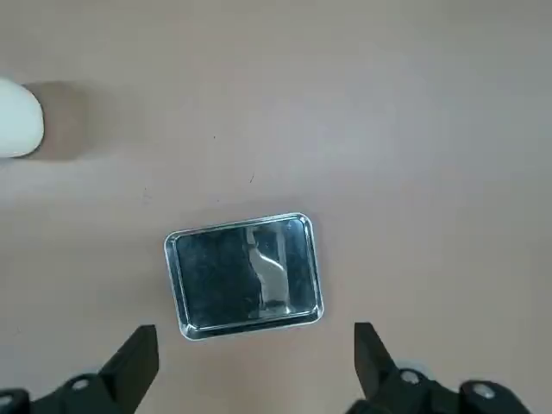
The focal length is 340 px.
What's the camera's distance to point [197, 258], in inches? ~24.0 in.
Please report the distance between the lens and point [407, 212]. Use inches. ~23.8 in.
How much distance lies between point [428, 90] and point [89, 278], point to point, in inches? ~27.7 in.
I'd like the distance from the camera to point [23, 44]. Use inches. ~22.9 in.
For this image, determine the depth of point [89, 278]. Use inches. ~24.3 in.
